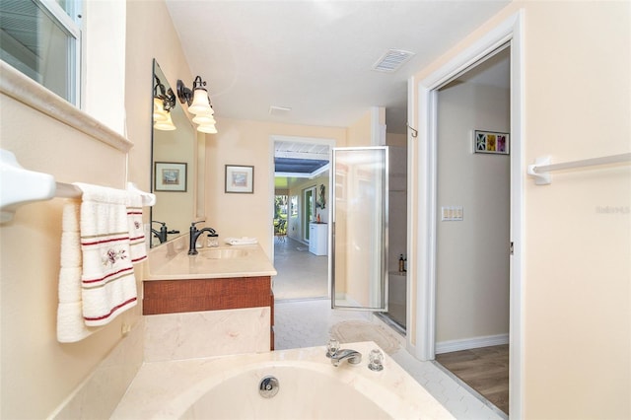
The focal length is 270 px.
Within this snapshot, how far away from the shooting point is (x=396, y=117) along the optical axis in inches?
138

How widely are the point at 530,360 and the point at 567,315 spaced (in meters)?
0.33

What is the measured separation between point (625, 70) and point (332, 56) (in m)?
1.62

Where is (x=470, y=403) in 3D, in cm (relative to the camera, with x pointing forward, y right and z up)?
(177, 101, -126)

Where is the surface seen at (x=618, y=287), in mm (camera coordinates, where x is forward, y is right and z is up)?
(1092, 1215, -310)

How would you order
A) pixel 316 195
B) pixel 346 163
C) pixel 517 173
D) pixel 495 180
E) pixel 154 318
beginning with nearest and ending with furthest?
pixel 154 318 < pixel 517 173 < pixel 495 180 < pixel 346 163 < pixel 316 195

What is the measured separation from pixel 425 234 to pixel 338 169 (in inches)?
58.4

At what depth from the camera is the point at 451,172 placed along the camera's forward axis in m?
2.41

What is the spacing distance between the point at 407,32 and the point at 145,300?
7.10ft

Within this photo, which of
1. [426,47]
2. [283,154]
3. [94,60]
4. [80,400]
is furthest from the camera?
[283,154]

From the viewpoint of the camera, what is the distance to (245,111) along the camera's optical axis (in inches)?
128

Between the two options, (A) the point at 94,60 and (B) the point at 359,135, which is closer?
(A) the point at 94,60

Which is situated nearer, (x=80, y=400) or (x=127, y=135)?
(x=80, y=400)

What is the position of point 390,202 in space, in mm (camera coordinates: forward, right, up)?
(3479, 963, 94)

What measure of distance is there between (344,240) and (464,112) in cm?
199

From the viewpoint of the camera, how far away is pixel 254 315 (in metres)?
1.30

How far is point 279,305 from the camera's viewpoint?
359 cm

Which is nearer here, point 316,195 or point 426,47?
point 426,47

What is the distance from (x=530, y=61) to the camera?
1437mm

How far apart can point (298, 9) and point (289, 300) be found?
327cm

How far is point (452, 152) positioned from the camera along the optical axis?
7.90 feet

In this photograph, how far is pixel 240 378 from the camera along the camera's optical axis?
1158mm

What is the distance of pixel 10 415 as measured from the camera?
0.51 m
